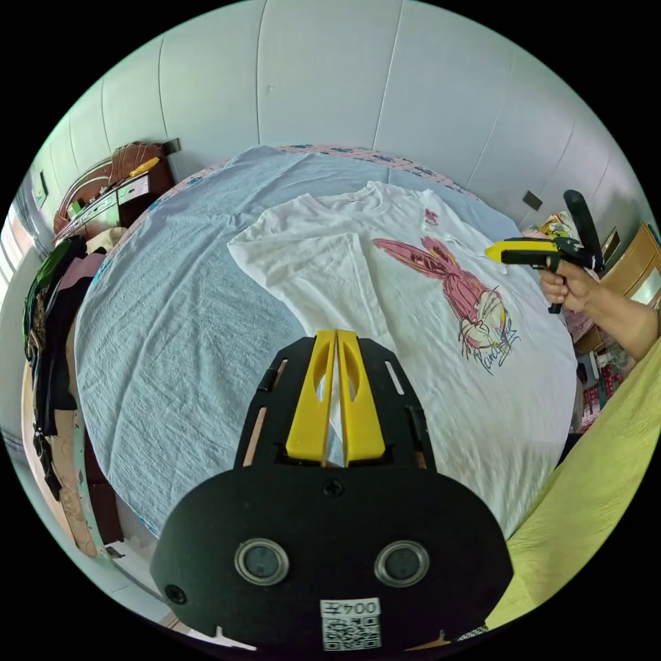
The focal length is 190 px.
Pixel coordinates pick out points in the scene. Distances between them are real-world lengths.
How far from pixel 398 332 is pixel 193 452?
1.103 feet

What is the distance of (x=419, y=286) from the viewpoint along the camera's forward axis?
1.081ft

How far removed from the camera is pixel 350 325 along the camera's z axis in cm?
27.9

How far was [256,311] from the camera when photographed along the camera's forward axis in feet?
0.925

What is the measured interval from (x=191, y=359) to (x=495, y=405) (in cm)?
48.6

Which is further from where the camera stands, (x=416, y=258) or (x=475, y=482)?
(x=416, y=258)

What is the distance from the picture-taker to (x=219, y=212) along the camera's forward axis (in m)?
0.395

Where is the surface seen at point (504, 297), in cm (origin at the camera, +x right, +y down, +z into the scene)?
(40.6, -9.3, 34.9)

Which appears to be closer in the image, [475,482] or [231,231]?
[475,482]

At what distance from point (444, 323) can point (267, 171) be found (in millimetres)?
761

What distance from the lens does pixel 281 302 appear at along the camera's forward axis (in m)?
0.295

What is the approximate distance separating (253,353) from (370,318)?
0.176m

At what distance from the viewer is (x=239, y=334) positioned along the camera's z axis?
0.866 feet

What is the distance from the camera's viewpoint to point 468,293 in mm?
338

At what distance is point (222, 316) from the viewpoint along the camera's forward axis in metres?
0.272

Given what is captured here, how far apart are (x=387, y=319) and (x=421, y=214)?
400 millimetres

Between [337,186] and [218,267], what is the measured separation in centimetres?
43.6

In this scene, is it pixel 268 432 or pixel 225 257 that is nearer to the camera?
pixel 268 432

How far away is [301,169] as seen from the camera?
544mm

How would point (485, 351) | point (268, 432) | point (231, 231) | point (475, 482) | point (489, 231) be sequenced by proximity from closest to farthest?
point (268, 432)
point (475, 482)
point (485, 351)
point (231, 231)
point (489, 231)

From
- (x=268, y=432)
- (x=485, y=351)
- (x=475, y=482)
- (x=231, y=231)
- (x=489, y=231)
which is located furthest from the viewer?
(x=489, y=231)

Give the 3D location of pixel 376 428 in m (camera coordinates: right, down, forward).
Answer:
(0.016, 0.035, 0.068)

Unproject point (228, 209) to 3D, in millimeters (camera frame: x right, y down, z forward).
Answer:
(-277, -334, 401)
